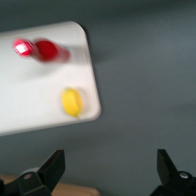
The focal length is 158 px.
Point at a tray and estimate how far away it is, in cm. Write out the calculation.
Location: (11, 110)
Opposite edges: (27, 28), (44, 128)
Size in the image = √((44 − 27)² + (128 − 28)²) = 101 px
Real size ≈ 28.1 cm
Distance from the camera = focal length × real size / size in the image = 158 × 28.1 / 101 = 44.0 cm
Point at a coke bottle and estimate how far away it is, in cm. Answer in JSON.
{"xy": [43, 51], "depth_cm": 30.2}
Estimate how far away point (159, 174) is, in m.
0.127
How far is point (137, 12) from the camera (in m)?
0.417
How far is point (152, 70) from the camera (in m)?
0.449
